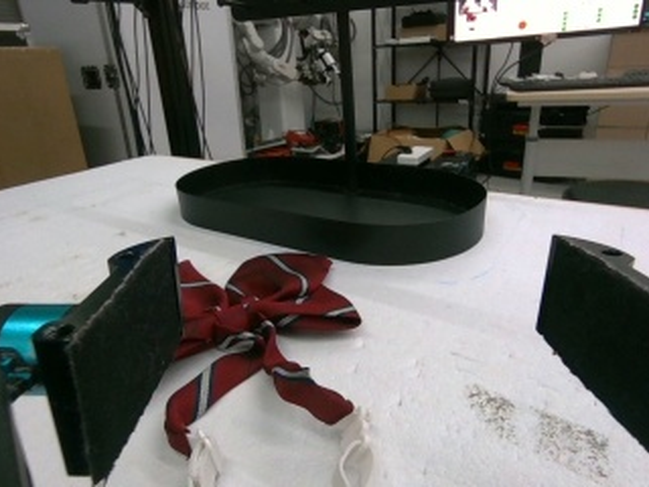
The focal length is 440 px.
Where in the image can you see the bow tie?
(254, 305)

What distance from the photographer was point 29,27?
86.53 inches

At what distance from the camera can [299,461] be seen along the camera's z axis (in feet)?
0.52

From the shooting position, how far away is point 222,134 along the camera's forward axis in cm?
255.6

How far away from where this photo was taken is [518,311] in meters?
0.24

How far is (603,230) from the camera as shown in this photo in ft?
1.11

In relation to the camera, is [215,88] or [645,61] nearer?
[645,61]

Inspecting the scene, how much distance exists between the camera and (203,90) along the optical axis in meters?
2.38

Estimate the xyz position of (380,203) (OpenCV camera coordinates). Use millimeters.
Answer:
(53, -38, 426)

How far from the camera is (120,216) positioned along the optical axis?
17.13 inches

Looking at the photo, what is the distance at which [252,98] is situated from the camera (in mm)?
3207

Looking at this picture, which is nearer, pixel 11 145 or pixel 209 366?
pixel 209 366

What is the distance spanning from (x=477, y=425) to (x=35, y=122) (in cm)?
208.3

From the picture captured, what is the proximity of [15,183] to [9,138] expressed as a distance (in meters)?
0.18

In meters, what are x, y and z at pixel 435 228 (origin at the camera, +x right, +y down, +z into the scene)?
(0.073, -0.010, 0.293)

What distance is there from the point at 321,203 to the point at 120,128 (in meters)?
2.04

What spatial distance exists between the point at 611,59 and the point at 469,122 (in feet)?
2.90

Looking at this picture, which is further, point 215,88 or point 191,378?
point 215,88
